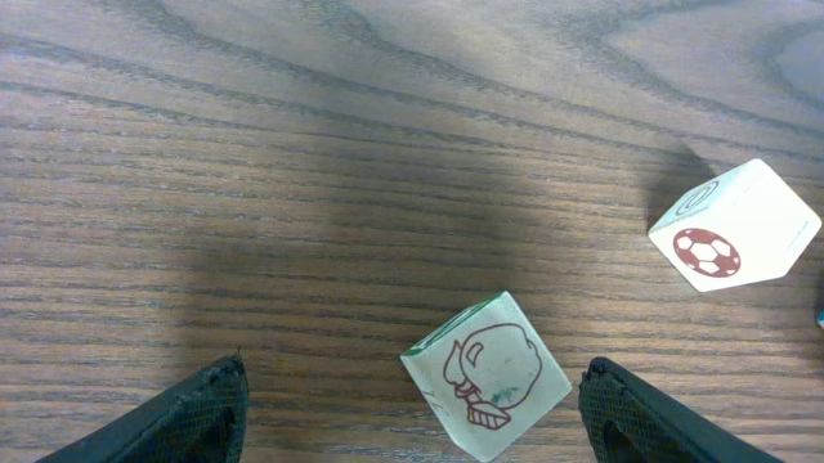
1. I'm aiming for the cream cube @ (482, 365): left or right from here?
right
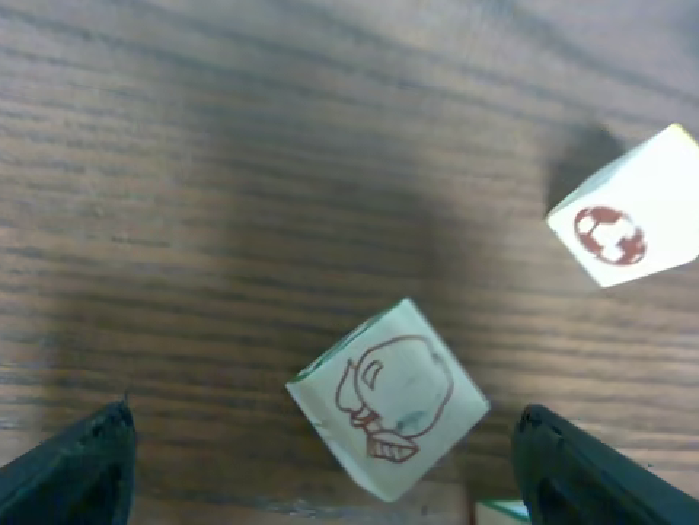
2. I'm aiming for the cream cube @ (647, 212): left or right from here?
right
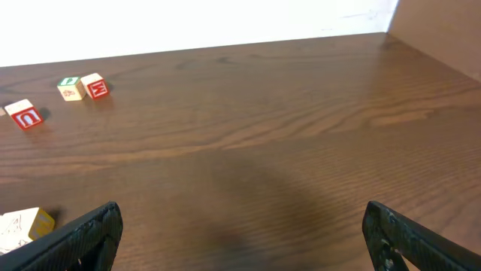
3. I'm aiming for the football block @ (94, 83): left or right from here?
left
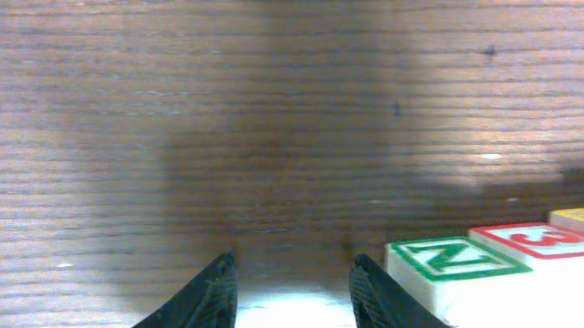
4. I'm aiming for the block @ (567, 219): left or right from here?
right
